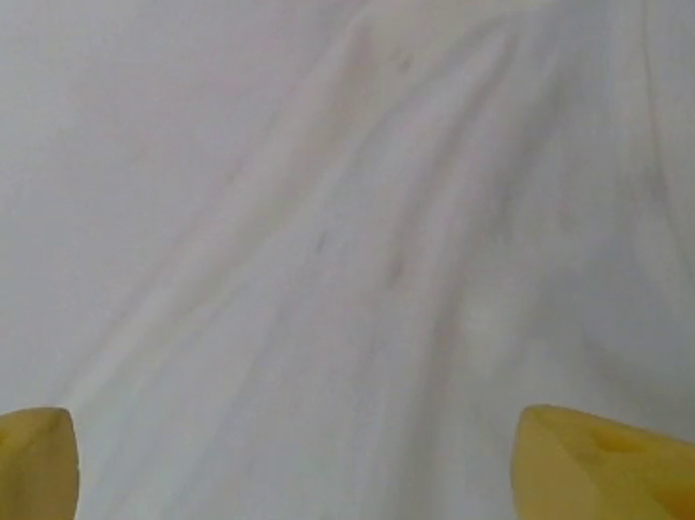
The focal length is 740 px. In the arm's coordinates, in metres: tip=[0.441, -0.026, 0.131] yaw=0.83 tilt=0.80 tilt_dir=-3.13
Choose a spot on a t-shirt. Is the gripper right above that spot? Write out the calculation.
T-shirt: pixel (314, 132)
Spot straight below the gripper: (555, 337)
Offset right in the picture ≈ -0.072 m
Offset up in the picture ≈ 0.059 m
Picture right, in the arm's axes = (cos(yaw), sin(yaw)) = (cos(0.83), sin(0.83)) = (0.675, 0.738)
Picture up, in the arm's axes = (-sin(yaw), cos(yaw)) = (-0.738, 0.675)
Move = offset right × picture right + offset up × picture up = -0.072 × (0.675, 0.738) + 0.059 × (-0.738, 0.675) = (-0.092, -0.013) m
Target = tip + move = (0.441, -0.026) + (-0.092, -0.013) = (0.349, -0.039) m
Length of the move = √((-0.092)² + (-0.013)²) = 0.093 m
Lined up (within 0.02 m)? 0.093 ≥ 0.02, so no
